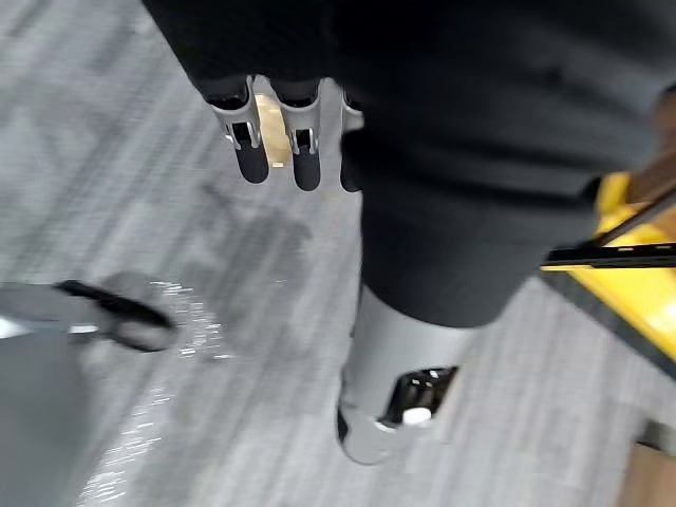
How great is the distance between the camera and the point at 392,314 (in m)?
0.085

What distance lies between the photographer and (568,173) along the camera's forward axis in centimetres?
5.5

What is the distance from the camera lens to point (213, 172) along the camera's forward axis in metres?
0.638

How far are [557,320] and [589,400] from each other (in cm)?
29.9

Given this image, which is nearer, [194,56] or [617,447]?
[194,56]

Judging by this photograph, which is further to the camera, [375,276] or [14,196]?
[14,196]

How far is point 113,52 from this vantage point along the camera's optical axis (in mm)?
608

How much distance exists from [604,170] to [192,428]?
680mm

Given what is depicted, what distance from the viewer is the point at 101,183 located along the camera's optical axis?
575 mm

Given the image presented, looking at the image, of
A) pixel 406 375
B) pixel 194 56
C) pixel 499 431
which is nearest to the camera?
pixel 194 56

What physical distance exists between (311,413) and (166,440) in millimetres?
257

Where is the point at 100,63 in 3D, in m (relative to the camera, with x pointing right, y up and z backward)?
(-0.465, 0.373, -0.599)

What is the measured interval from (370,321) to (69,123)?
29.32 inches

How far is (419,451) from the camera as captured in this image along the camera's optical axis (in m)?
0.732

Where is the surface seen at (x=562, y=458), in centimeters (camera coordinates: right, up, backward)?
(64.9, -59.6, -96.5)

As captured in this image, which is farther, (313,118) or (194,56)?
(313,118)

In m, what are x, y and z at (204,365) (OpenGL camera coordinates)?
(-0.260, -0.189, -0.580)

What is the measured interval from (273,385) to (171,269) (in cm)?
28.7

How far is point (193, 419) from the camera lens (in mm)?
569

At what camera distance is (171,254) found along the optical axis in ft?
1.915

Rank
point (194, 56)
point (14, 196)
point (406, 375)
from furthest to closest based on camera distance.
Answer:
1. point (14, 196)
2. point (406, 375)
3. point (194, 56)

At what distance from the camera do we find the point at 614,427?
1.085 m

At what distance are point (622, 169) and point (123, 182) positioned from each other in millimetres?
710
